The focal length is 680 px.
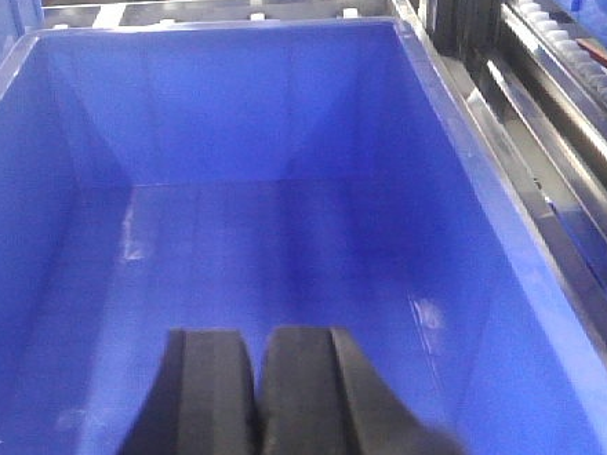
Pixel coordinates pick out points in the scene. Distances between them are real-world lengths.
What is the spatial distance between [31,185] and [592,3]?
82.0 centimetres

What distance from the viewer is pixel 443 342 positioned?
19.01 inches

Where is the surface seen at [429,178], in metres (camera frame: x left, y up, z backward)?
(-0.092, 0.036, -0.511)

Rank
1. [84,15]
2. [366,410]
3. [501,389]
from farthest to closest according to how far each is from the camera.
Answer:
[84,15]
[501,389]
[366,410]

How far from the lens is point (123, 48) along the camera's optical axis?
62.1cm

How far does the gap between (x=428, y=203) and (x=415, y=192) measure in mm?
35

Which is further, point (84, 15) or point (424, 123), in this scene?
point (84, 15)

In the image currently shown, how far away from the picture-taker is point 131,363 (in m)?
0.516

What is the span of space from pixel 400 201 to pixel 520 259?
9.92 inches

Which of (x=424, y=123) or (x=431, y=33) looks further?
(x=431, y=33)

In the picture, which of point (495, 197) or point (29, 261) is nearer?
point (495, 197)

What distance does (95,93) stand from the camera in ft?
2.106

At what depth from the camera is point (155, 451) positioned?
8.3cm

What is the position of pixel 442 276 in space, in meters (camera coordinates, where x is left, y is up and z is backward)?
(-0.095, -0.033, -0.483)

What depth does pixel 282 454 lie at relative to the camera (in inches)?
3.33

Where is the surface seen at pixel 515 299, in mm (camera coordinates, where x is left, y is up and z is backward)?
(-105, -36, -353)

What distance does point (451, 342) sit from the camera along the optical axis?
18.27 inches

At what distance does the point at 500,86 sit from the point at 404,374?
1.749 ft

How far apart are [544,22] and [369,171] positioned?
18.86 inches

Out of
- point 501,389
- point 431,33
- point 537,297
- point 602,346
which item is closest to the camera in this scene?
point 537,297

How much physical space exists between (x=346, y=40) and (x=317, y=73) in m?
0.041

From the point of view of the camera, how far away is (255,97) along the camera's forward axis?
2.171 feet

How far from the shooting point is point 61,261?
612 millimetres
